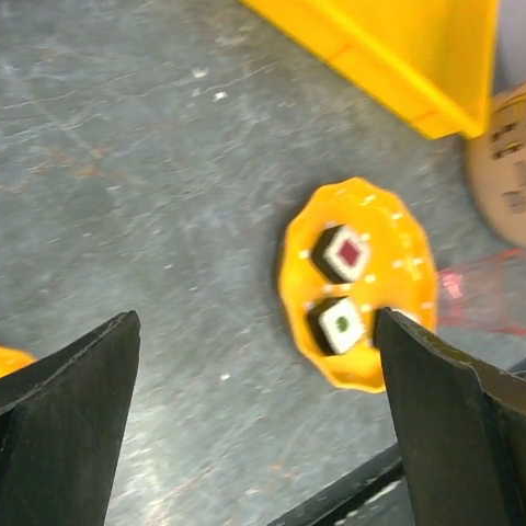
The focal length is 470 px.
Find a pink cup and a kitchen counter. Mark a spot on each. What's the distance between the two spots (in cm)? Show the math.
Pink cup: at (495, 290), depth ≈ 58.3 cm
Kitchen counter: at (123, 186), depth ≈ 34.4 cm
Gap in the image plane ≈ 40.0 cm
Depth gap = 58.3 - 34.4 = 23.9 cm
Distance = √(gap in the image plane² + depth gap²) = √(40.0² + 23.9²) = 46.6 cm
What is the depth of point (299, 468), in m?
0.397
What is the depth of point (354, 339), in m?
0.407
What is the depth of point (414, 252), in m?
0.490
